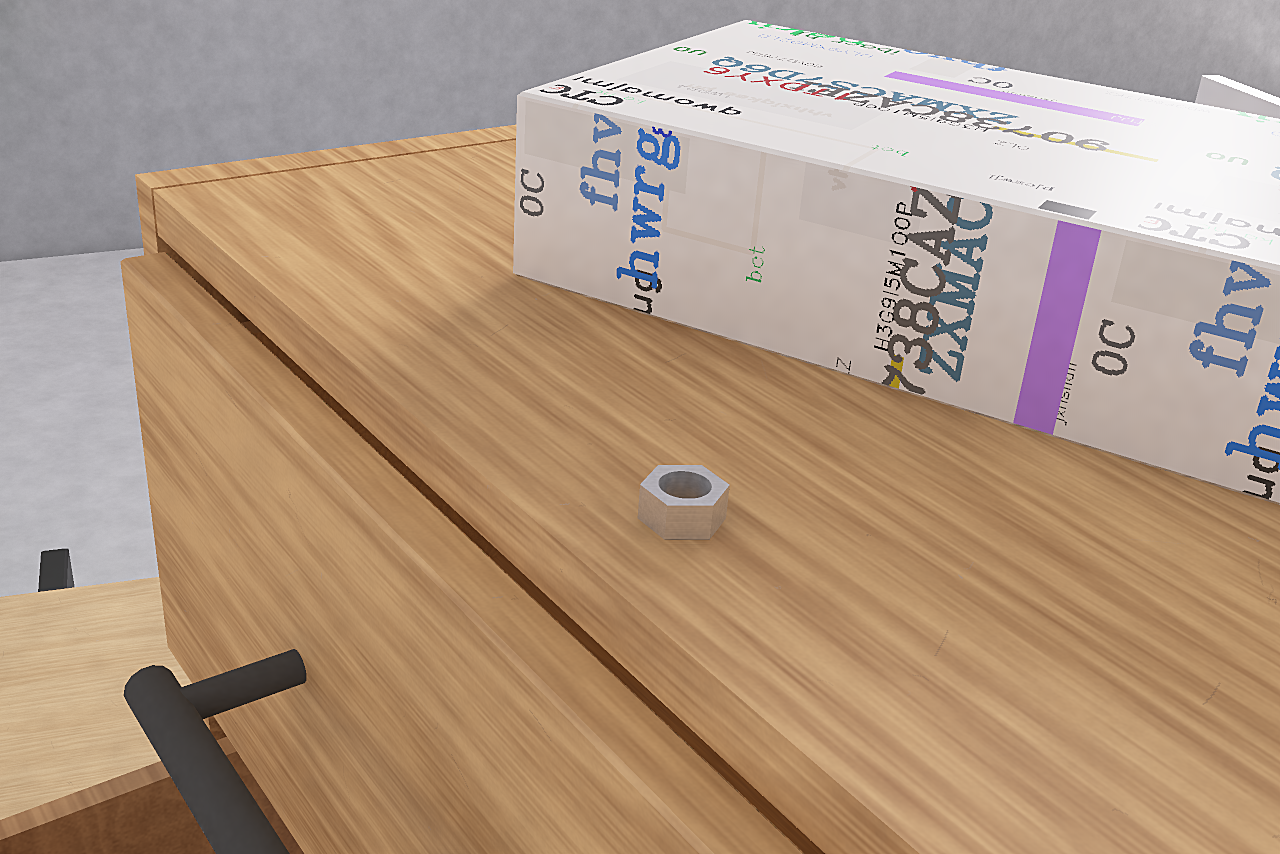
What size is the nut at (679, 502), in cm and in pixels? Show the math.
True size ≈ 1.4 cm
Endpoints: (639, 502), (727, 502)
Size in the image = 727 − 639 = 88 px
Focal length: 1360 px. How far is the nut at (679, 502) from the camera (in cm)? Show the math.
Depth = focal length × true size / size in the image = 1360 × 1.4 / 88 = 21.6 cm
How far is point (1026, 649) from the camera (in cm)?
20.0
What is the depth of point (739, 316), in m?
0.286
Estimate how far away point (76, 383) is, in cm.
297.7
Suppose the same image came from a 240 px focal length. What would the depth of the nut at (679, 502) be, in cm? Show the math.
Depth = focal length × true size / size in the image = 240 × 1.4 / 88 = 3.8 cm
